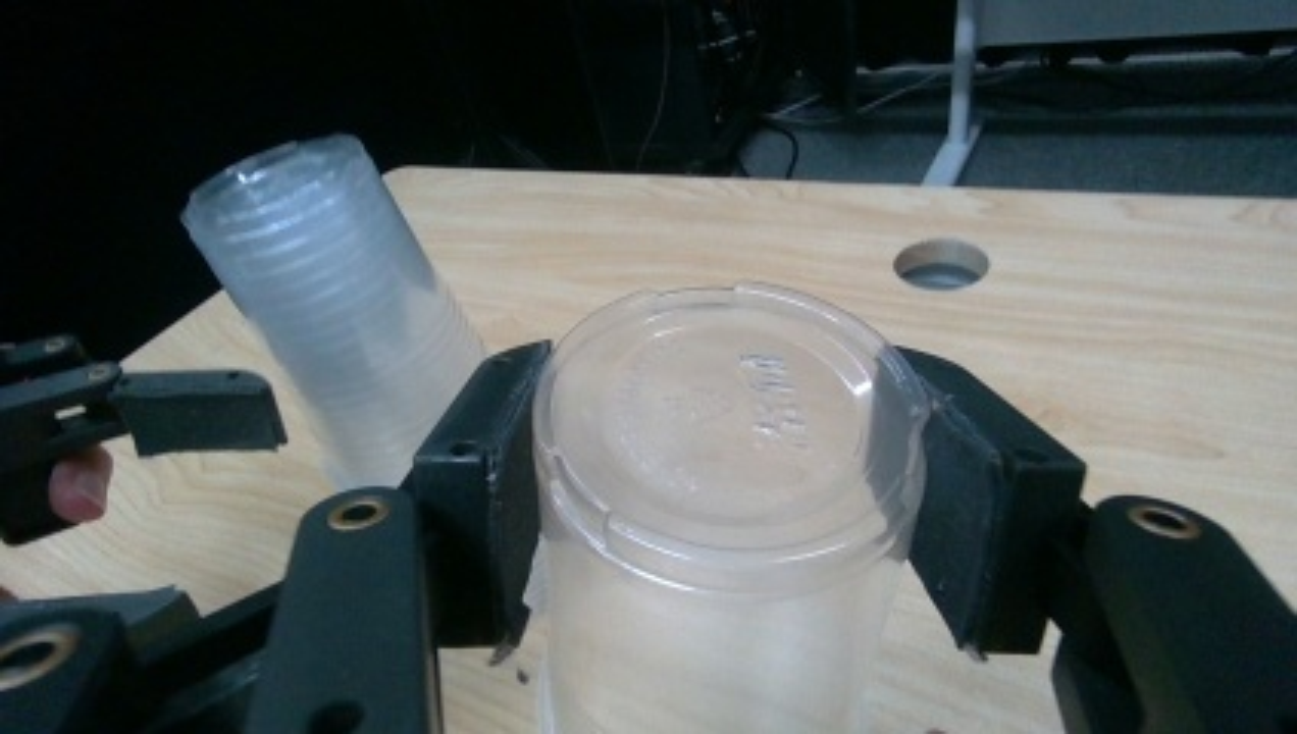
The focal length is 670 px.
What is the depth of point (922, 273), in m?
0.392
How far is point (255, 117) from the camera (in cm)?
117.6
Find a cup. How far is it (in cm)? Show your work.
Position in the image: (732, 405)
Edge pixels: (542, 509), (916, 509)
Size in pixels = 916 − 542 = 374 px
Physical size ≈ 4.3 cm
Distance from the camera = focal length × physical size / size in pixels = 670 × 4.3 / 374 = 7.7 cm
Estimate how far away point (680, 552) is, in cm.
7.0
